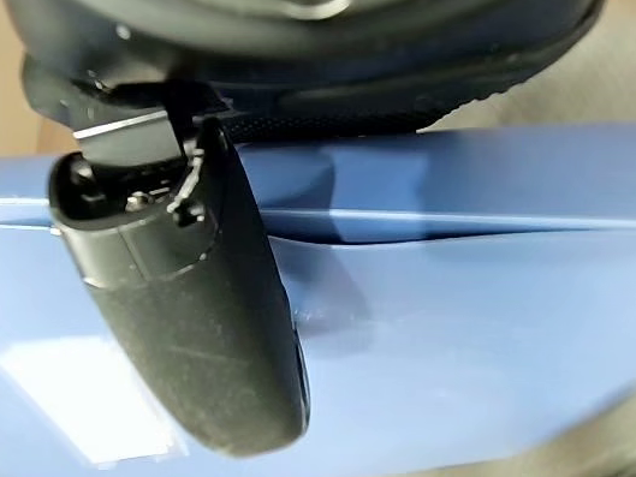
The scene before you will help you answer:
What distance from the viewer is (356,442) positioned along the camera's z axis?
7.13 inches

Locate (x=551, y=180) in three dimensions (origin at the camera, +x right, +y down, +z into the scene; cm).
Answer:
(6.4, -1.6, 10.6)

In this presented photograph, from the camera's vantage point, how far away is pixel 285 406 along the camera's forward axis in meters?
0.088

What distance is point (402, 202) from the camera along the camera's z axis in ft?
0.320

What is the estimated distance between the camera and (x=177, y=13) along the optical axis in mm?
39

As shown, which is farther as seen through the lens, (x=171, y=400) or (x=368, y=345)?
(x=368, y=345)

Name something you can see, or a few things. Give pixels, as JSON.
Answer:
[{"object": "blue cover", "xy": [473, 294]}]

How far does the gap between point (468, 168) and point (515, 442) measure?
0.555 ft

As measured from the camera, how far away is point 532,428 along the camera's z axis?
188 mm

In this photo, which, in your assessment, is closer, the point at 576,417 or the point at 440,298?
the point at 440,298

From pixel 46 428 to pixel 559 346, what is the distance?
0.675 ft

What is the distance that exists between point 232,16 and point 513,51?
0.144 ft

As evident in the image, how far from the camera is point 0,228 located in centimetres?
9.2

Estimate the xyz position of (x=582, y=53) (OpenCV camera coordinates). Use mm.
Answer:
(133, -94, 193)

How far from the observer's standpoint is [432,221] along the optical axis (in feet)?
0.324

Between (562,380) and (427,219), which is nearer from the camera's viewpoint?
(427,219)

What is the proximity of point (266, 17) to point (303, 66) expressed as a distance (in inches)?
0.44

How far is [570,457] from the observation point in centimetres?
20.6
